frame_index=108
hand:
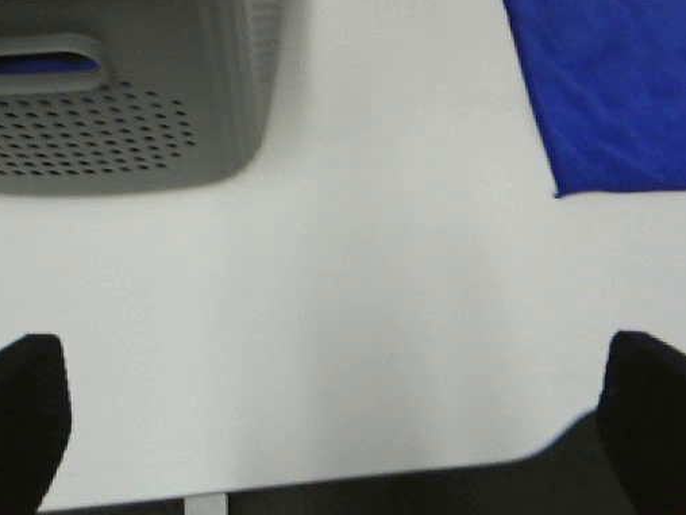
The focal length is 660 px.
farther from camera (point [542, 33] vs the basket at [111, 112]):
Point [542, 33]
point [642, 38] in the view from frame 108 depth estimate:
18.7 inches
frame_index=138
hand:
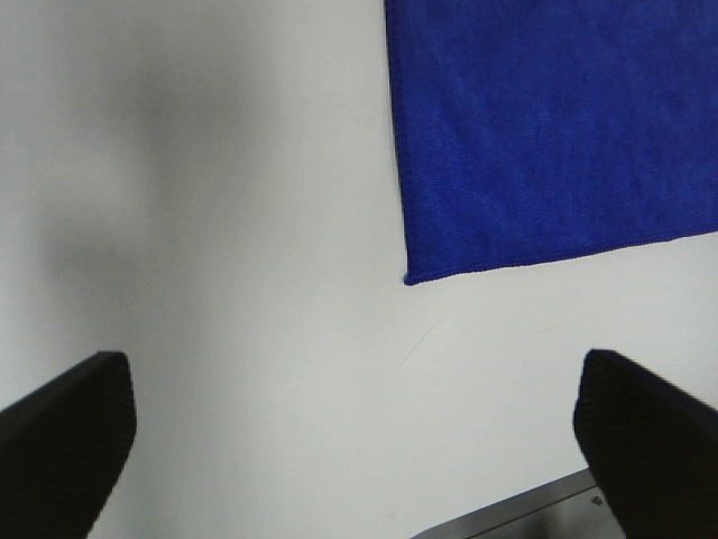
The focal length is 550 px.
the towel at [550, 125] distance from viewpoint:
10.5 inches
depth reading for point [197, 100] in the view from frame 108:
13.3 inches
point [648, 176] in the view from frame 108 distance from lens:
17.0 inches
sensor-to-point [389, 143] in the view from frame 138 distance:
9.4 inches
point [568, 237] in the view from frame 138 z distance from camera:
11.1 inches
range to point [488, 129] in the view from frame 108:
17.6 inches
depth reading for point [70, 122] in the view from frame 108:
13.5 inches
